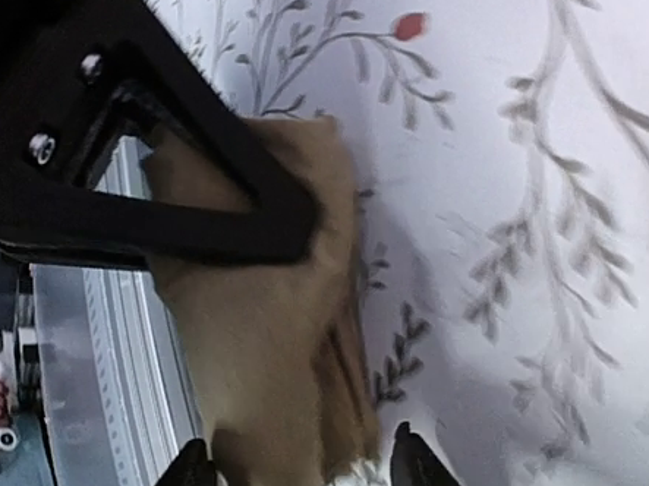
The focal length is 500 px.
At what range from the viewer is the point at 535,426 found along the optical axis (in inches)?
3.40

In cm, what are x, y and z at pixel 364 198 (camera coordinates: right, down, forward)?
(1.0, -1.1, 12.5)

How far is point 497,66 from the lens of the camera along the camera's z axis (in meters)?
0.093

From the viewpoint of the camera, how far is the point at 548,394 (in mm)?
85

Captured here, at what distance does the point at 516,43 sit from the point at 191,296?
0.088 metres

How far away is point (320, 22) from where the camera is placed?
138 millimetres

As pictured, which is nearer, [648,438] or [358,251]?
[648,438]

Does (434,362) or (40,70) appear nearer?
(40,70)

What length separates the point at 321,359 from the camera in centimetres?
11.4

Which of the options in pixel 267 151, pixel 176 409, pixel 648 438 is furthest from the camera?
pixel 176 409

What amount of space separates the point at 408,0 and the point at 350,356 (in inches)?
3.47

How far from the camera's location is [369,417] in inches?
4.54

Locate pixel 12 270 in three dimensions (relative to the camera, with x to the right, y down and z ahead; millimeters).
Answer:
(-1806, 188, 2517)

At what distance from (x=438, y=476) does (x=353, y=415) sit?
0.130 ft

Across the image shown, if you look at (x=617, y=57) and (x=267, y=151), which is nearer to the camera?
(x=617, y=57)

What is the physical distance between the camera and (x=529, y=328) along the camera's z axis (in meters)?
0.089

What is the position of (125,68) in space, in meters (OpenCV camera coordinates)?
(-0.047, -0.041, 0.106)

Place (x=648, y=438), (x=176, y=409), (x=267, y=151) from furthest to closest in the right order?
(x=176, y=409) > (x=267, y=151) > (x=648, y=438)

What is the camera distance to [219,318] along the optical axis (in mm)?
106

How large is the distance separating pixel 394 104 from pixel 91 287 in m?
0.301

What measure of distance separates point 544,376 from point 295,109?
103 millimetres

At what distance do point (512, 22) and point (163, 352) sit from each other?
8.56 inches

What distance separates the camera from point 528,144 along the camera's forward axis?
0.292 ft
